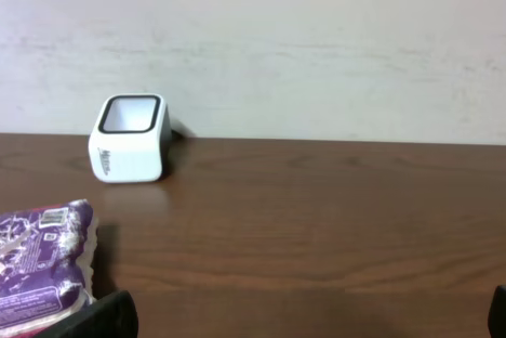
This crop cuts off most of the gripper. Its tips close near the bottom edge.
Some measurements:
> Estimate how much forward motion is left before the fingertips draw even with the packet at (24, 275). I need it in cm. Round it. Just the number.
13
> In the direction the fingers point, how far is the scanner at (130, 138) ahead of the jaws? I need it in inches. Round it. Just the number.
14
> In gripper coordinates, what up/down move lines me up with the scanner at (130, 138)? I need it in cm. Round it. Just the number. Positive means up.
-5
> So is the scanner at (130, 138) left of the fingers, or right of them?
left
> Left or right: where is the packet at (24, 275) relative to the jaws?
left
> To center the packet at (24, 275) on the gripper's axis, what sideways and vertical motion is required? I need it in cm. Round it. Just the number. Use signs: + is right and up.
[-20, -8]
